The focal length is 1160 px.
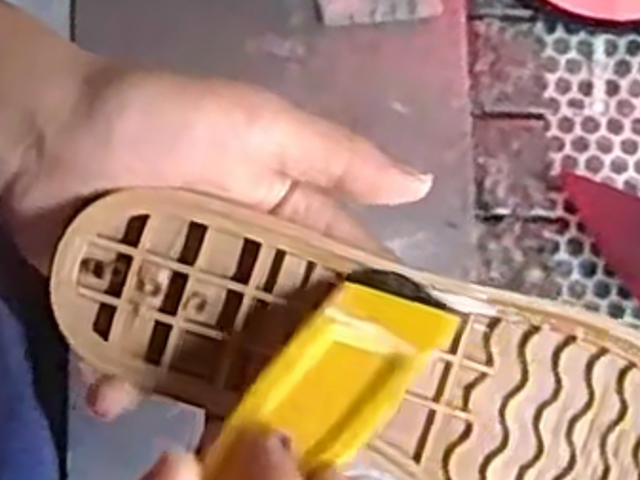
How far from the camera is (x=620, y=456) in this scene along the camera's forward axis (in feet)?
1.229

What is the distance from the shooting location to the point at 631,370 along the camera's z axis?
0.376m

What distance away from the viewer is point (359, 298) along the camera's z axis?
1.088 ft

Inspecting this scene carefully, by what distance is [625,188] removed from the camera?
0.737 meters

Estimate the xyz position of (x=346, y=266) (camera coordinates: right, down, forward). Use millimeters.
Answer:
(7, 8, 341)

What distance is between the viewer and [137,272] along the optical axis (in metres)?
0.327

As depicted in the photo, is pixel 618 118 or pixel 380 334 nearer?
pixel 380 334

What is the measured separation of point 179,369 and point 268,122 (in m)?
0.075

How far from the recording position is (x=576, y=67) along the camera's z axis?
752mm

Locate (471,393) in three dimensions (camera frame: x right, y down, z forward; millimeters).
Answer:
(46, 47, 356)

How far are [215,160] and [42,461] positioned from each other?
184 millimetres

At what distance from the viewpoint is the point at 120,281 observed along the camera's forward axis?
326 millimetres

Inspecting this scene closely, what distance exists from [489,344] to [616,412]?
5.1 centimetres

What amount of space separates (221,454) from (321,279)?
0.071 meters

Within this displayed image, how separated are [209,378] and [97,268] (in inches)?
1.78

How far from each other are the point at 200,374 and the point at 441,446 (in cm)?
7.8

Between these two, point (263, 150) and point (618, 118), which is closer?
point (263, 150)

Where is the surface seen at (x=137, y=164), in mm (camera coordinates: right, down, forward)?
(-50, -21, 314)

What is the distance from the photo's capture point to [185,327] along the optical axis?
33.0 cm

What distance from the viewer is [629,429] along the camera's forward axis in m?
0.376
